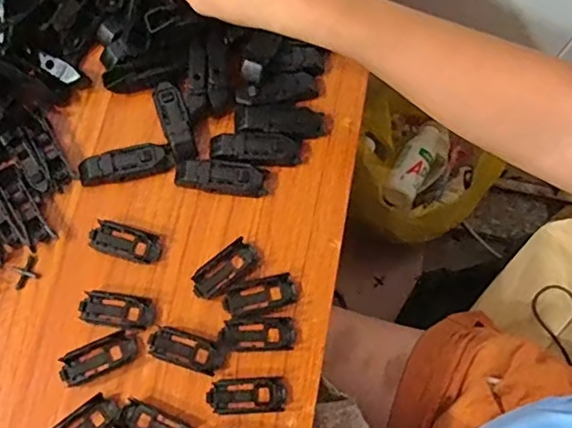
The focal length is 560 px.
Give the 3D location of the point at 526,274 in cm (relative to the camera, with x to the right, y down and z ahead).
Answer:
(30.1, 7.6, 72.0)

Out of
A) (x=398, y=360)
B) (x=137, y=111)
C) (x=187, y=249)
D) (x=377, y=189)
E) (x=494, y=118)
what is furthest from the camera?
(x=377, y=189)

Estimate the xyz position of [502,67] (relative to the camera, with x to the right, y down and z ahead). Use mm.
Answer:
(127, -86, 337)

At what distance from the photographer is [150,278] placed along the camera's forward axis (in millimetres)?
387

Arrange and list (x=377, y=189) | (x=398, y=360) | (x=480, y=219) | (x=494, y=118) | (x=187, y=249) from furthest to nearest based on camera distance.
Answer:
1. (x=480, y=219)
2. (x=377, y=189)
3. (x=398, y=360)
4. (x=187, y=249)
5. (x=494, y=118)

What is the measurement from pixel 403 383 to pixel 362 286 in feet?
1.63

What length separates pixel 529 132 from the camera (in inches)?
13.53

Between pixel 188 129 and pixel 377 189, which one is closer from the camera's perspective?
pixel 188 129

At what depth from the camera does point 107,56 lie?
0.43m

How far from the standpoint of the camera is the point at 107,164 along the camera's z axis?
396 millimetres

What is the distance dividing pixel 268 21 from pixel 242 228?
143 mm

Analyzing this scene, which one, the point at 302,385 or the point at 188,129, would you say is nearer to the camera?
the point at 302,385

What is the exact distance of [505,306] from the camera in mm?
706

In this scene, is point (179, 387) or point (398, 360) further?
point (398, 360)

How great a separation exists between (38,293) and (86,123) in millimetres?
135

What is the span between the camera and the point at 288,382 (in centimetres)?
37.1

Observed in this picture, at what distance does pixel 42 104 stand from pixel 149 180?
0.336ft

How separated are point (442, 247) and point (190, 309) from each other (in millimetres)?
757

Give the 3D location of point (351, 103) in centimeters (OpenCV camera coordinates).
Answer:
(5.1, -8.7, 44.2)

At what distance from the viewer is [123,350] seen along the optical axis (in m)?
0.37

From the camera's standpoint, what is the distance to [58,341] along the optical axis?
370 mm

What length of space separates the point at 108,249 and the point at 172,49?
162 mm

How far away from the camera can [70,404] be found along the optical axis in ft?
1.16
